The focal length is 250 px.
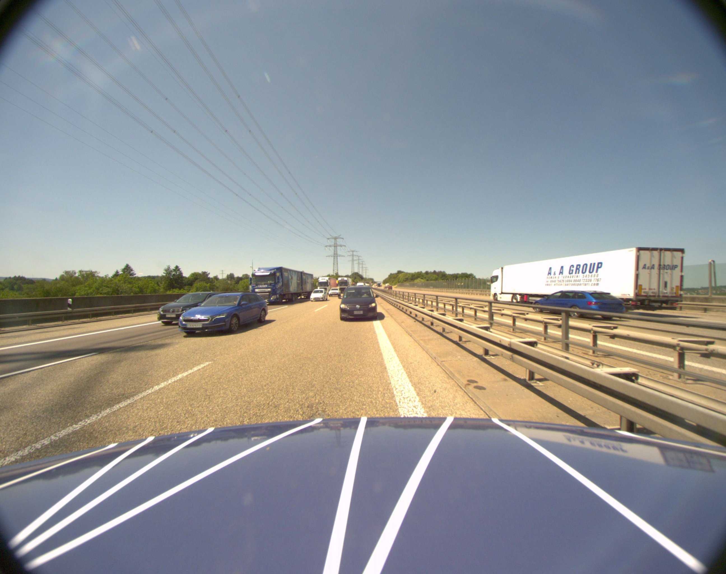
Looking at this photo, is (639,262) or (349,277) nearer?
(639,262)

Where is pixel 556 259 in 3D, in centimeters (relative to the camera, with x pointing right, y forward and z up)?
(1532, 2037, 239)

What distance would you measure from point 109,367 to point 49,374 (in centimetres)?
97

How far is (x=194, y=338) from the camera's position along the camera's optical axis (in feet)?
30.1

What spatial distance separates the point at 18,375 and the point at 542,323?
12331mm

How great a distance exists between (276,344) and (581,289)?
817 inches

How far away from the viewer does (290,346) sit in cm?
743

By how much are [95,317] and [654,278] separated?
32305 mm

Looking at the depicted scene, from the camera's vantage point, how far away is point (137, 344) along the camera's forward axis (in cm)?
829

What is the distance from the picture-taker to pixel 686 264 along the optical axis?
479 inches

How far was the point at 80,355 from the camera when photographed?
7.10 m

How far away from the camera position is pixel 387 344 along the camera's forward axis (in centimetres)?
738

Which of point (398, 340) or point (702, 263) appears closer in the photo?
point (398, 340)

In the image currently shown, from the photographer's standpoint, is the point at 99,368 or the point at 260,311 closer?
the point at 99,368

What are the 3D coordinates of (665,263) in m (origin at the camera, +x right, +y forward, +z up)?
(15.37, 13.01, 1.34)

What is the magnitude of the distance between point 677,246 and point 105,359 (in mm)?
23113

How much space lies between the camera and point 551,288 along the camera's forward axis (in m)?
20.8

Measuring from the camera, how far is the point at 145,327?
12496 millimetres

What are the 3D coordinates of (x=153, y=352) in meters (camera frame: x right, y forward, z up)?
(-5.92, 7.16, -1.76)

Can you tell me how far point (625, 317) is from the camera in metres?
10.7

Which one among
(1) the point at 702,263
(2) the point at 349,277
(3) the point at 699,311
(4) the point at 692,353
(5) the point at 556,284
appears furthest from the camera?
(2) the point at 349,277

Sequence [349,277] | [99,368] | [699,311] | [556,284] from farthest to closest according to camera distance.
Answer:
[349,277], [556,284], [699,311], [99,368]

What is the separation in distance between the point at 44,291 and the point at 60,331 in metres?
98.4
